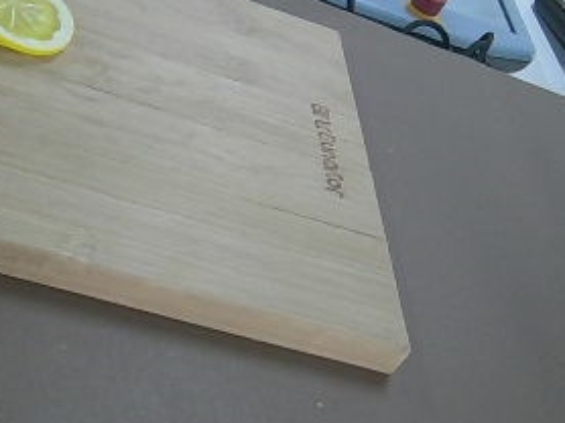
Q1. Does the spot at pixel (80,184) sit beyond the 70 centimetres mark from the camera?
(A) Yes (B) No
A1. B

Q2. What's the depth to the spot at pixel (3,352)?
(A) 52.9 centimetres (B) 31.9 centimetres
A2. B

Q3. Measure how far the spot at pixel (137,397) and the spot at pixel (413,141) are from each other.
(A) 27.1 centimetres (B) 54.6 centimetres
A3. A

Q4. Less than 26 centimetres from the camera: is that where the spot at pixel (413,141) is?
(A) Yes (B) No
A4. B

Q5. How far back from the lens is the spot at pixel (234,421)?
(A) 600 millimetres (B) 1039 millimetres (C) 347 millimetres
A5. C

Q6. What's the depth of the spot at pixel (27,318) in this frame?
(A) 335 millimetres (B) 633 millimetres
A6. A

